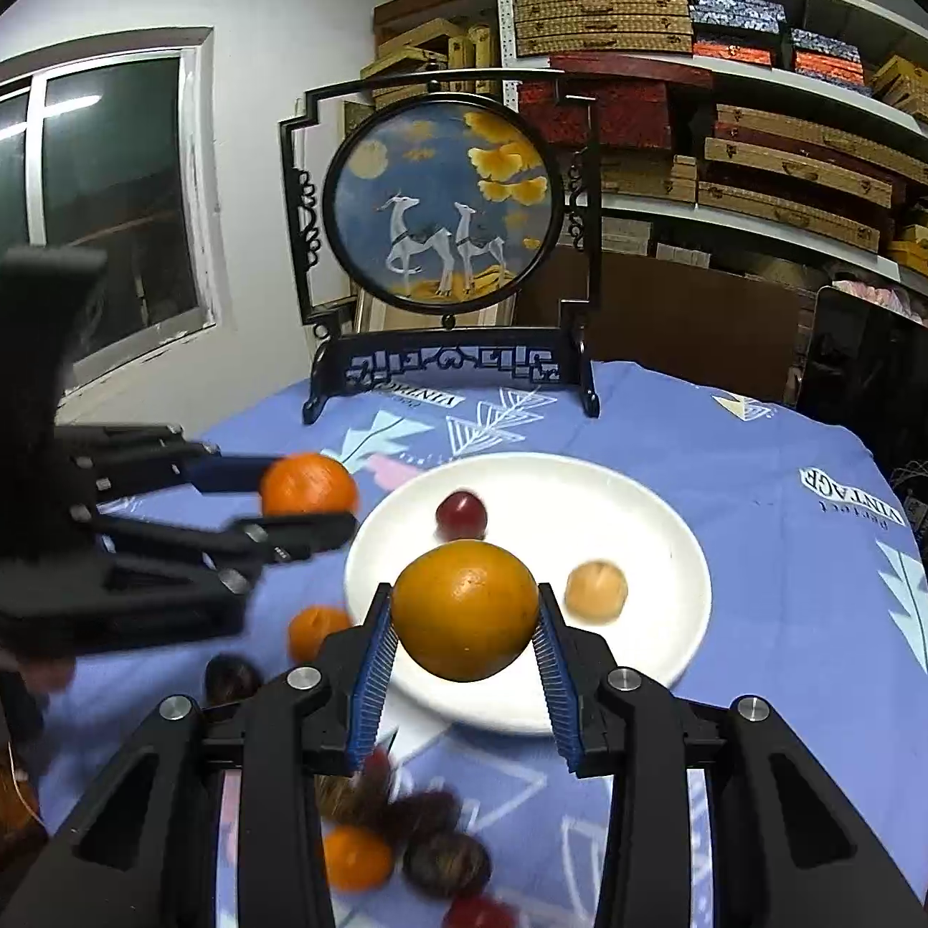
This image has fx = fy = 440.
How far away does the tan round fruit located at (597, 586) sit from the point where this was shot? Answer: Approx. 27.2 cm
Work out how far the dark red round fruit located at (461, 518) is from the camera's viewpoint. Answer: Approx. 33.2 cm
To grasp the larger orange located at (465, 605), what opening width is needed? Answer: Approx. 3.5 cm
